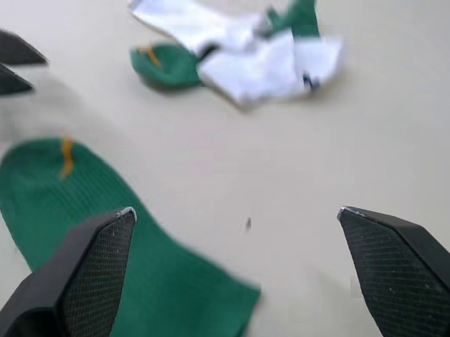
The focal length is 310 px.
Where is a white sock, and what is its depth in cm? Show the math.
Pixel: (285, 67)
Edge pixels: (213, 86), (342, 48)
Size in the image = sqrt((342 - 213)^2 + (86 - 48)^2) = 134 px
Real size: about 12.5 cm
Depth = focal length * real size / size in the image = 310 * 12.5 / 134 = 28.9 cm
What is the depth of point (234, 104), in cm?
27.2
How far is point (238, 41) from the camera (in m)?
0.307
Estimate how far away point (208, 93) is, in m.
0.284
